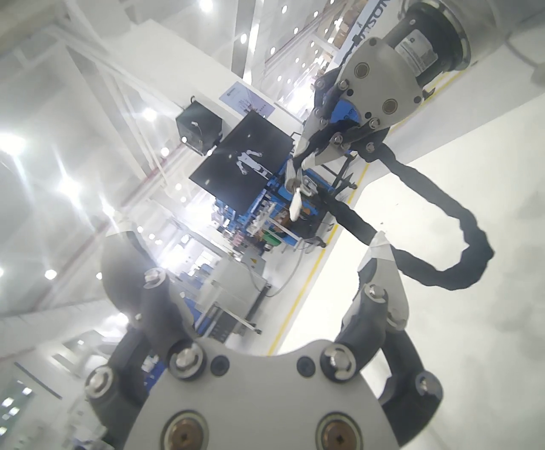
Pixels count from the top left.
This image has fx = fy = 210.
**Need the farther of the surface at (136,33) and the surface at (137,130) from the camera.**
the surface at (137,130)

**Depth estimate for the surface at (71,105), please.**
362 cm

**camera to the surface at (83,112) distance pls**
386 cm

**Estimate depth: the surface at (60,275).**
454 cm

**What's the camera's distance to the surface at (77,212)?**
446 cm

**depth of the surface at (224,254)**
375 cm

